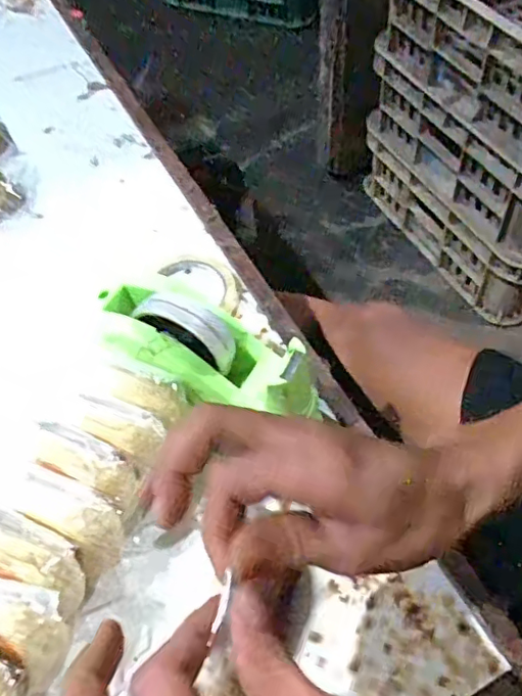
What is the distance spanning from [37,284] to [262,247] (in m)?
0.471

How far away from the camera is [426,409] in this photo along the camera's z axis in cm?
56.9

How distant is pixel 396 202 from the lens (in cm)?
102.6

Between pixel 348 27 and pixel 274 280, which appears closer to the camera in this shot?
pixel 348 27

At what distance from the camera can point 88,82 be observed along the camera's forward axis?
877 millimetres

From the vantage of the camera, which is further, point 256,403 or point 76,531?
point 256,403

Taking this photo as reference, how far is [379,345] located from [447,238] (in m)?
0.398

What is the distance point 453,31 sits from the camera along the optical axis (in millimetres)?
753

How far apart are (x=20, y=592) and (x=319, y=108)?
94.0 centimetres

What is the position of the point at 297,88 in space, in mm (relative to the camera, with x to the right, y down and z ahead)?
(65, -456, 1065)

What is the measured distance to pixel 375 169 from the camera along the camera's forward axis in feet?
3.477

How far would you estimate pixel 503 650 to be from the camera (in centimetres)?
40.4

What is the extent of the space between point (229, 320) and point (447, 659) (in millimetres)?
297

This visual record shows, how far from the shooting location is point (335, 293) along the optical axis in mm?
1030

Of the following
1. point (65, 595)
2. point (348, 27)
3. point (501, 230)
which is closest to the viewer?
point (65, 595)

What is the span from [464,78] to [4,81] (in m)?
0.636

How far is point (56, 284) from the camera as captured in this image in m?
0.649

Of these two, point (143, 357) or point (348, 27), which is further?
point (348, 27)

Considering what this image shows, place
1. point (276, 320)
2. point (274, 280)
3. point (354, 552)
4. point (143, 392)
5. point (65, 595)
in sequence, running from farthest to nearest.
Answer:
point (274, 280) > point (276, 320) > point (143, 392) > point (65, 595) > point (354, 552)

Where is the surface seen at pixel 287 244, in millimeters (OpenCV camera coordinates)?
(46, -176, 1031)

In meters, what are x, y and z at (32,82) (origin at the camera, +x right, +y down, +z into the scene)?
(-0.329, -0.381, 0.885)

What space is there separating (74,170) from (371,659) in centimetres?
63.9

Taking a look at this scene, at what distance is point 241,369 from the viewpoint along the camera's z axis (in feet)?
1.557
